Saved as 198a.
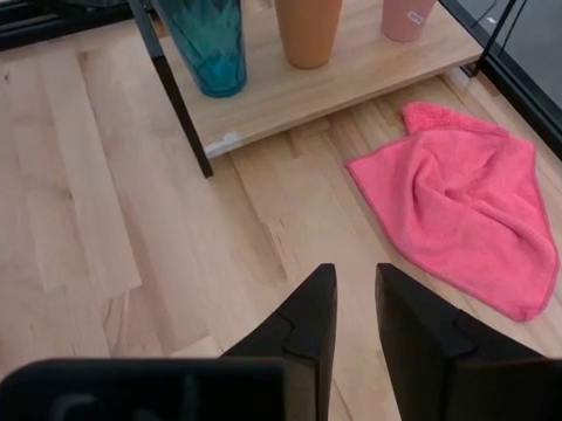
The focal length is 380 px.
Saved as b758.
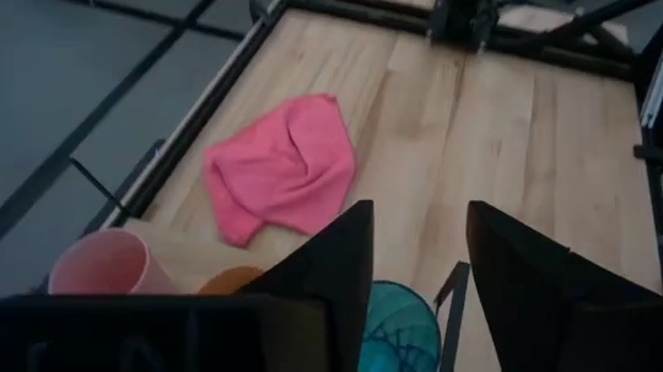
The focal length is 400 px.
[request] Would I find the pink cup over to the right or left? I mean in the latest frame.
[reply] Left.
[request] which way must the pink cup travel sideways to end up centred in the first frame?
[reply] Left.
